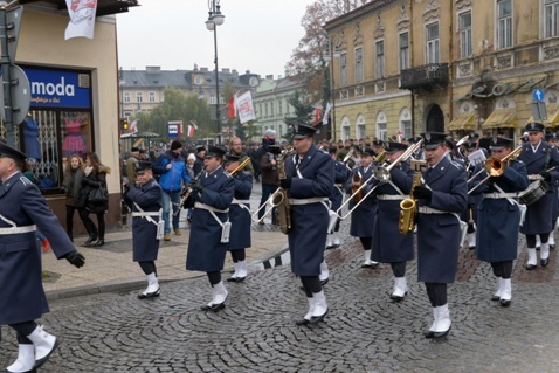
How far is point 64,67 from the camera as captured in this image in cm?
1402

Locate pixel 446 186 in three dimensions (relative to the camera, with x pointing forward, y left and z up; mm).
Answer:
(6594, -1594, -2)

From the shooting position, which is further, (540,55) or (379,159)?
(540,55)

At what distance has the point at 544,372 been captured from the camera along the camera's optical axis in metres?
5.40

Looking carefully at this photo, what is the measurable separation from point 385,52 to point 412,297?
34219 millimetres

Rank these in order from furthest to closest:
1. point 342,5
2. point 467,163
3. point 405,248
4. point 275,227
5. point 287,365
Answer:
point 342,5 → point 275,227 → point 467,163 → point 405,248 → point 287,365

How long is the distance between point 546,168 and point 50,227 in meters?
7.32

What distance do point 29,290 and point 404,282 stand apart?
4.49 metres

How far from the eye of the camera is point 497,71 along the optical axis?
31702 mm

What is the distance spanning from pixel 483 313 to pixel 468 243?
5364 mm

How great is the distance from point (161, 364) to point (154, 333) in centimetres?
108

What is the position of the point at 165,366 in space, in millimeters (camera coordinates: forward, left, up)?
(5779, 982, -1552)

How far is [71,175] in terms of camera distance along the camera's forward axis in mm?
13085

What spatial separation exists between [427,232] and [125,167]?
12709mm

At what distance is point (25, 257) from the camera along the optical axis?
572 centimetres

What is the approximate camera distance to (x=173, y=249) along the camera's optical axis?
41.5 feet

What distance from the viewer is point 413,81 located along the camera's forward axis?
120ft

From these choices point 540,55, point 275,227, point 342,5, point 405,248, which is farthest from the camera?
point 342,5

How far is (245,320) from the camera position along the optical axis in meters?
7.34

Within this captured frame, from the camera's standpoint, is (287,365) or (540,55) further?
(540,55)

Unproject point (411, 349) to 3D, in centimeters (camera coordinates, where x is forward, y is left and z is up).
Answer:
(614, -118, -146)

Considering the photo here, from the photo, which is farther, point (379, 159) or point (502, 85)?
point (502, 85)

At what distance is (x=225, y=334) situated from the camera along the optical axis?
267 inches
